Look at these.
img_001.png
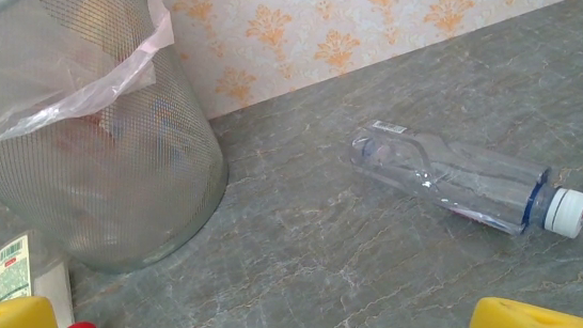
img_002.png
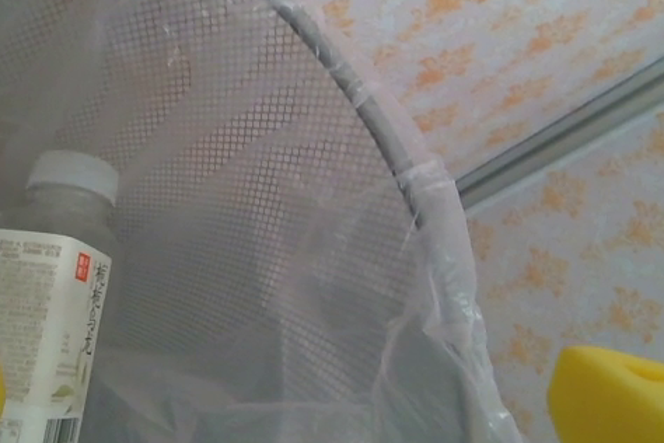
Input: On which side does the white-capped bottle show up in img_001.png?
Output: right
